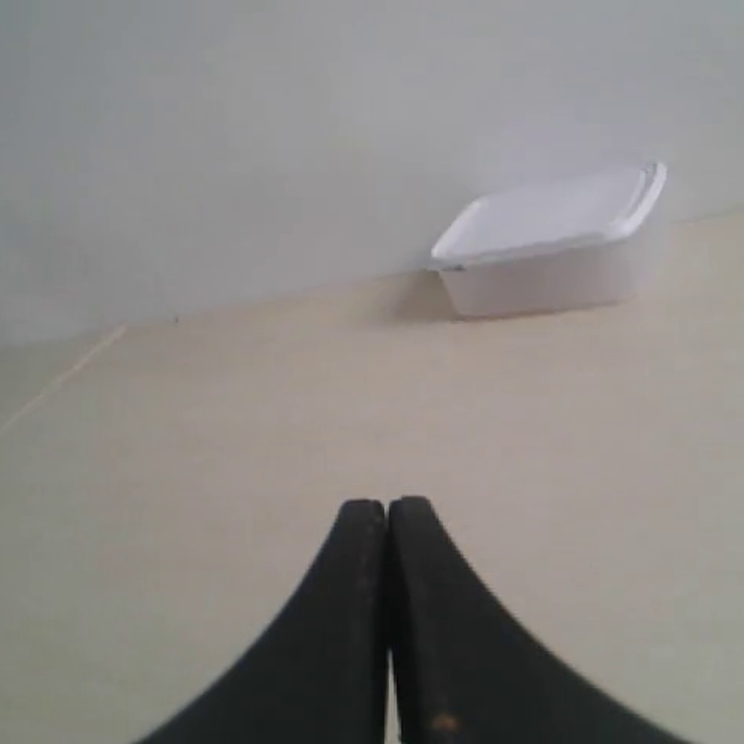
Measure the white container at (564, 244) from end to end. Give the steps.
Actual span ≈ 17.6 cm
Edges: (436, 269), (648, 229)
Apparent span = √((648 − 436)² + (269 − 229)²) = 216 px
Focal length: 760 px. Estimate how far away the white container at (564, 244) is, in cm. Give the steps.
Depth = focal length × actual span / apparent span = 760 × 17.6 / 216 = 61.9 cm
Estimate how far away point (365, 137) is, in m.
0.767
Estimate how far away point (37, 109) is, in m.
0.917
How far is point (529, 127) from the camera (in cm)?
69.1
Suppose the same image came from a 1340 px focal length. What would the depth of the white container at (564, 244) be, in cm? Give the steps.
Depth = focal length × actual span / apparent span = 1340 × 17.6 / 216 = 109.2 cm
